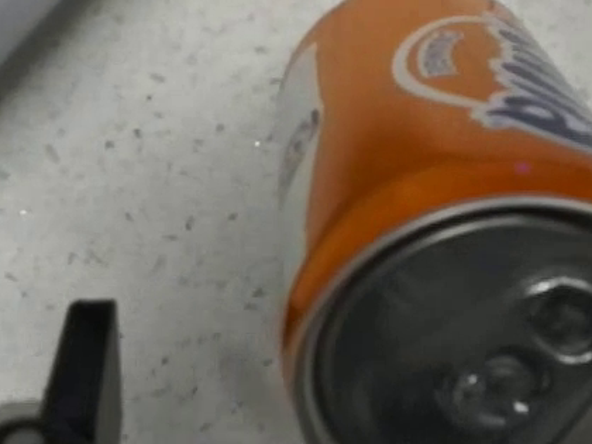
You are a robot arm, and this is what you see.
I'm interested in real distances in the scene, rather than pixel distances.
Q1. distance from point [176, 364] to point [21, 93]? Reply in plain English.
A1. Close to 78 millimeters.

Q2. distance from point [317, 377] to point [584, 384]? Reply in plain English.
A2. Close to 34 millimeters.

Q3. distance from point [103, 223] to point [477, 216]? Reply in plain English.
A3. Close to 131 millimeters.

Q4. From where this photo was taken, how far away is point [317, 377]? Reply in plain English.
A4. 135 millimeters from the camera.

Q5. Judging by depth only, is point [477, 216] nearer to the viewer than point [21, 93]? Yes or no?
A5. yes

